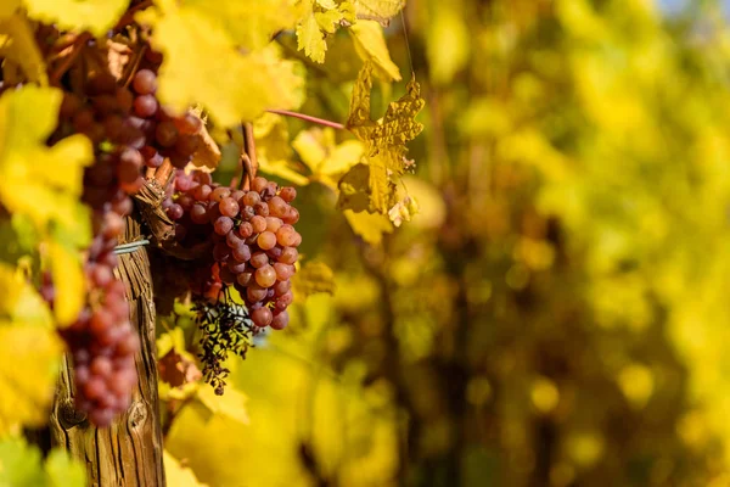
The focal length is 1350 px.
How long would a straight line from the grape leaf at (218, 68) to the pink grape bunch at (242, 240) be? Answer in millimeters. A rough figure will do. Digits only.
226

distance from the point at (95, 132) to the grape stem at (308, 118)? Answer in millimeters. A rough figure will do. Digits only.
227

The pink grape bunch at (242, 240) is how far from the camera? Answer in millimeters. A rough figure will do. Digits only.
956

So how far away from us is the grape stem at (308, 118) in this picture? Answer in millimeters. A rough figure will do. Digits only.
1007

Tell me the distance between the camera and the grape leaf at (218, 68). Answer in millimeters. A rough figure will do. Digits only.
751

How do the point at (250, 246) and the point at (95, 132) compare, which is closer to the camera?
point at (95, 132)

